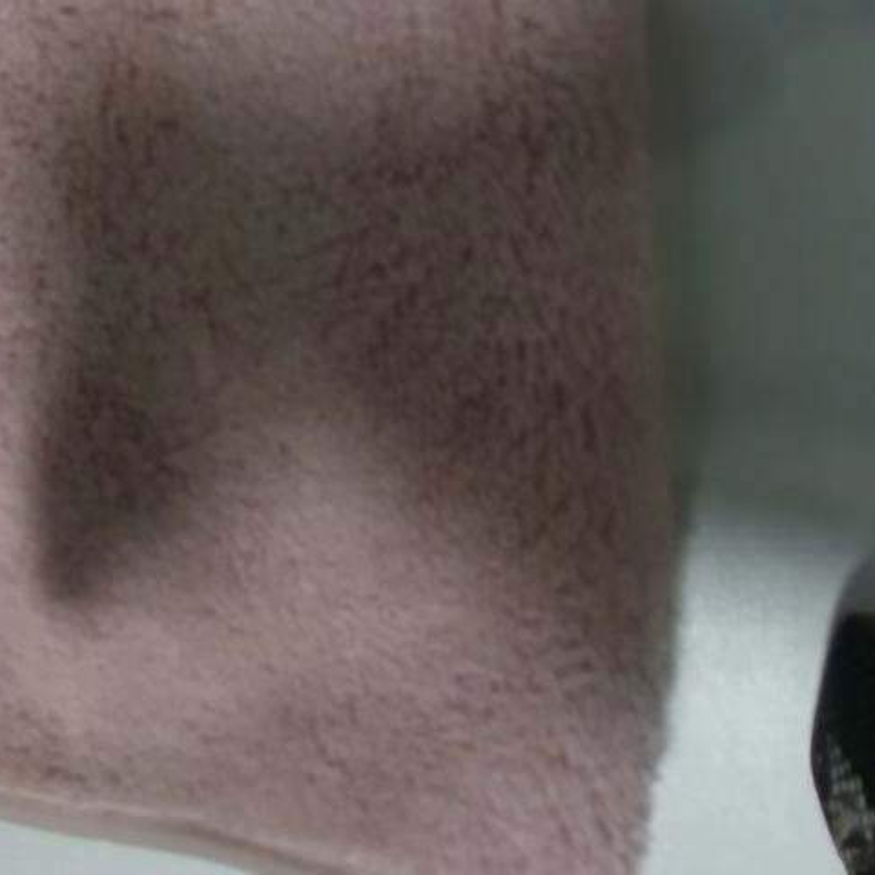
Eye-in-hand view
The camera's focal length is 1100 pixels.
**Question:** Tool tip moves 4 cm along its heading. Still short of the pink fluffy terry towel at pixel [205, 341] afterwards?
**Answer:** nope

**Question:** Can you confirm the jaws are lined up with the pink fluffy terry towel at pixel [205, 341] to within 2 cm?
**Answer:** nope

